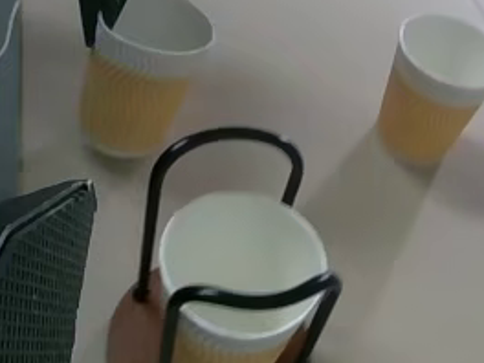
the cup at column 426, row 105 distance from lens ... 18.0 inches
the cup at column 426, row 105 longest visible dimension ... 3.8 inches
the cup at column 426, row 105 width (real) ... 2.4 inches
